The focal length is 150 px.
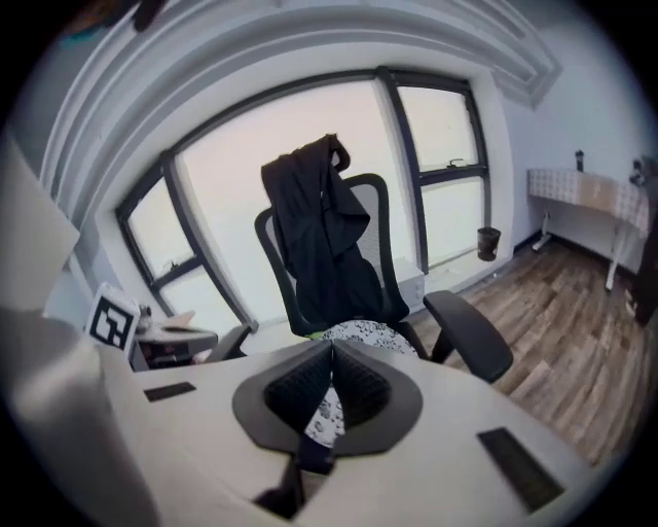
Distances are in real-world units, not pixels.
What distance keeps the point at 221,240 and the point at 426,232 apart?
1.597 metres

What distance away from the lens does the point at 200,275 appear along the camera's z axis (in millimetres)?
1103

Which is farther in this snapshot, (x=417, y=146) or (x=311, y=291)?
(x=417, y=146)

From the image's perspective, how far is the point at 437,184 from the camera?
1.009m

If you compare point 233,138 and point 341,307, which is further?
point 233,138

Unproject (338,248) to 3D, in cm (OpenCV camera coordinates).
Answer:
(2.6, -4.8, 50.5)

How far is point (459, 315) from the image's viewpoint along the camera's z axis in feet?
0.809

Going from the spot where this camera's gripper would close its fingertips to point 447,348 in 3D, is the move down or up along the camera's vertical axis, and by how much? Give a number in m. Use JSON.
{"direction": "down", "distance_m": 0.157}

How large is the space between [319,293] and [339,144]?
539mm

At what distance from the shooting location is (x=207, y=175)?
2.830 feet

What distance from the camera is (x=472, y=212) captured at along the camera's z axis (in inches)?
43.81

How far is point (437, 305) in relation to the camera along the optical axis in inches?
11.72

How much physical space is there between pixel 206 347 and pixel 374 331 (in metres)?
0.474

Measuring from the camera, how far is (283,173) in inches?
21.44

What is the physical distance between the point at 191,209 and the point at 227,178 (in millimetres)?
386

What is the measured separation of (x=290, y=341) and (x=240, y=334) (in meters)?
0.840

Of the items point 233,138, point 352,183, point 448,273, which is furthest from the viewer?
point 448,273

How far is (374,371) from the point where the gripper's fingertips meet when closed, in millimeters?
50

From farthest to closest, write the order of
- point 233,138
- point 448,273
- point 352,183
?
point 448,273 > point 233,138 > point 352,183

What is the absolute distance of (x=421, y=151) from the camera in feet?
2.981

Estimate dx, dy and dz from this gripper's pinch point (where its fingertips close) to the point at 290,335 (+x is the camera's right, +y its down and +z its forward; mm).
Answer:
(-316, 521, 1055)

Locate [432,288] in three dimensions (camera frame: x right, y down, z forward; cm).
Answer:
(78.1, 19.5, 106.6)

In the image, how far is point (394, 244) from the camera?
3.803ft

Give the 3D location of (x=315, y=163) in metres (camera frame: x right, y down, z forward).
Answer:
(-0.057, -0.363, 0.505)

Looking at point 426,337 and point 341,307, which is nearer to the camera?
point 341,307

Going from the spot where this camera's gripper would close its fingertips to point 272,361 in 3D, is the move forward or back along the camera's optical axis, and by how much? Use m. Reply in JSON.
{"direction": "back", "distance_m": 0.035}

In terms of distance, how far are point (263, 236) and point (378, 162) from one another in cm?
91.5
